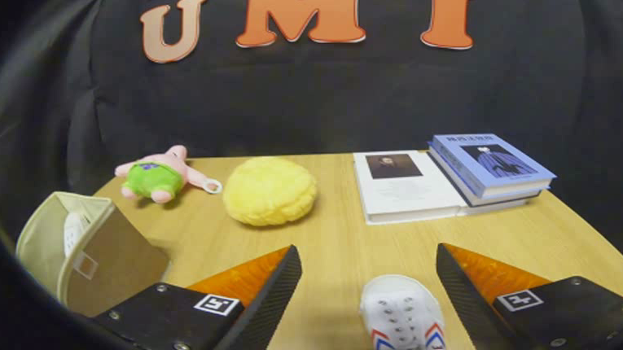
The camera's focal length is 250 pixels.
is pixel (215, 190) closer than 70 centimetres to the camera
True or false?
true
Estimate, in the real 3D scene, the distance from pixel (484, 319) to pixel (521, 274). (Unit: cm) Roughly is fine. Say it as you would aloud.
three centimetres
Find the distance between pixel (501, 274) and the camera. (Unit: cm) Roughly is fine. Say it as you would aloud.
nine centimetres
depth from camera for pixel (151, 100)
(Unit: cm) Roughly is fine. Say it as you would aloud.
sixty-eight centimetres
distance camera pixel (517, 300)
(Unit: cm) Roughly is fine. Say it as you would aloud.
six centimetres
